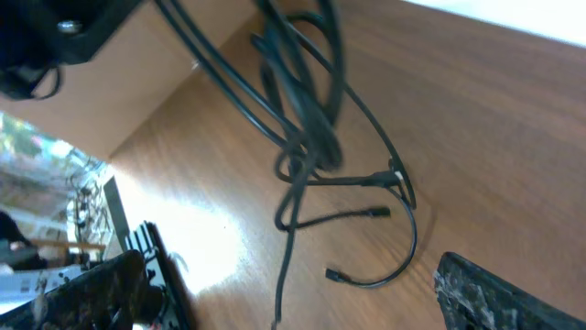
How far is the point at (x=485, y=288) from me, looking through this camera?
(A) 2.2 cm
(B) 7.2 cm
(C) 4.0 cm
B
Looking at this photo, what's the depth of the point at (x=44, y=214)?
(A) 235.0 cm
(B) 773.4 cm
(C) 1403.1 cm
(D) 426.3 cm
A
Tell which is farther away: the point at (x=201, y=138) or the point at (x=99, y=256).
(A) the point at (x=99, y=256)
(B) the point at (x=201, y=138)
A
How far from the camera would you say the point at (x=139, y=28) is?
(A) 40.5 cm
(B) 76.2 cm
B
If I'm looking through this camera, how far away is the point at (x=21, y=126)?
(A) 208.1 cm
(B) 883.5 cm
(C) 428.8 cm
A
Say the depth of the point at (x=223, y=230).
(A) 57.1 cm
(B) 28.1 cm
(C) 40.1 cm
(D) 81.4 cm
A
